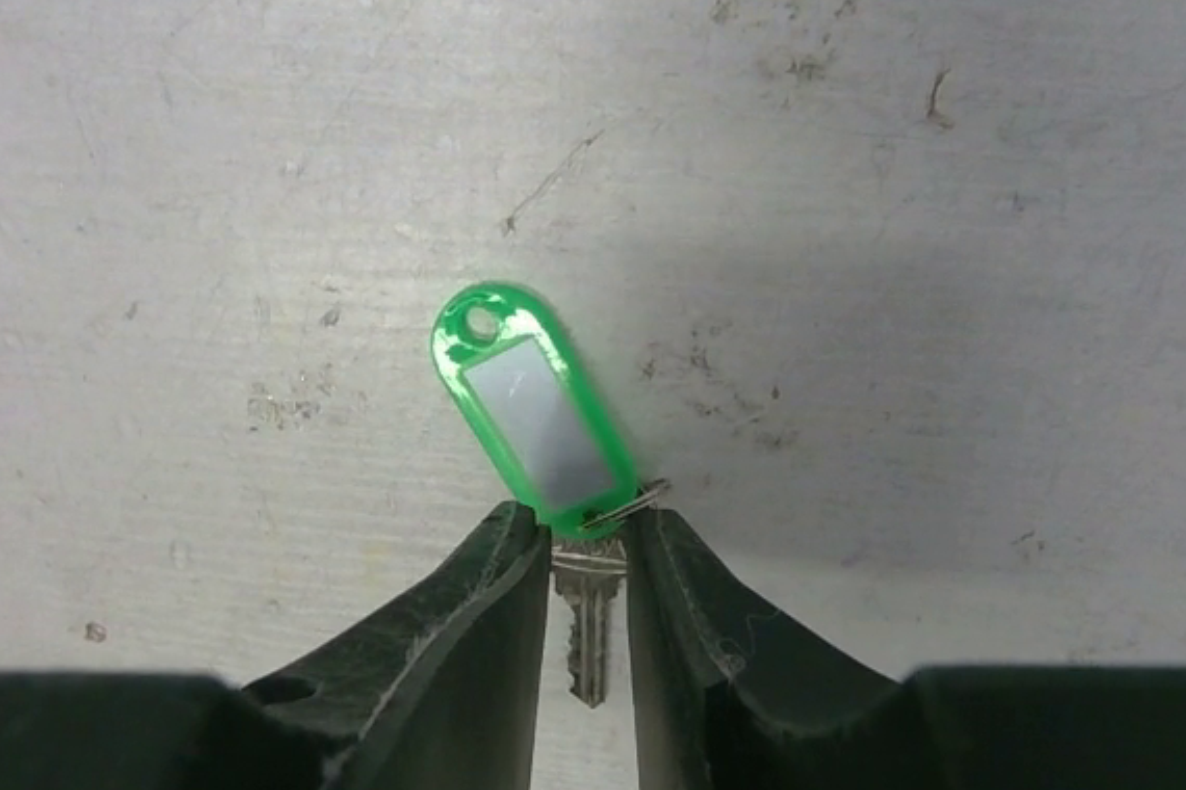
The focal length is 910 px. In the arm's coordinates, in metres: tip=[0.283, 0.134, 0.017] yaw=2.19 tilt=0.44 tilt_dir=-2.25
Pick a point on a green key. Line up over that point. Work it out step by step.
Green key: at (533, 402)
Going straight down, the gripper lands at: (591, 481)
Offset right in the picture ~ -0.010 m
Offset up in the picture ~ 0.014 m
Picture right, in the arm's axes = (cos(yaw), sin(yaw)) = (cos(2.19), sin(2.19)) = (-0.580, 0.814)
Picture up, in the arm's axes = (-sin(yaw), cos(yaw)) = (-0.814, -0.580)
Move = offset right * picture right + offset up * picture up = -0.010 * (-0.580, 0.814) + 0.014 * (-0.814, -0.580) = (-0.006, -0.016) m
New position = tip + move = (0.283, 0.134) + (-0.006, -0.016) = (0.277, 0.118) m
Length of the move = sqrt((-0.006)**2 + (-0.016)**2) = 0.017 m
Lined up before moving (within 0.02 m)? 0.017 < 0.02, so yes
